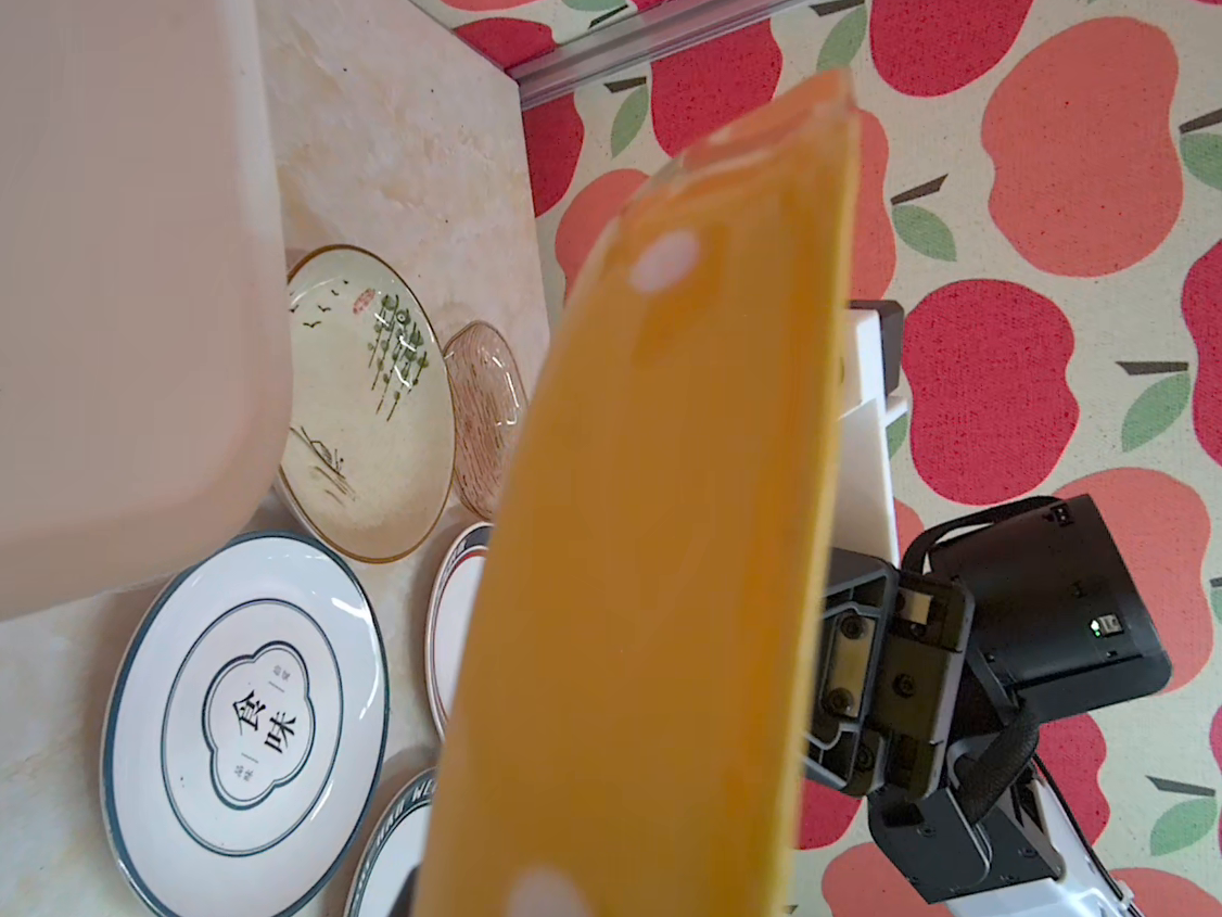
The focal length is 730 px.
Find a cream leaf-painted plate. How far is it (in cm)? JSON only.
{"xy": [373, 425], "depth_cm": 48.3}
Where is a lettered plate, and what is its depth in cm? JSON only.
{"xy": [243, 737], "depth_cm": 37.2}
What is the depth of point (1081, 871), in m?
0.327
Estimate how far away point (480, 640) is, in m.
0.063
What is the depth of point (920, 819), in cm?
30.1
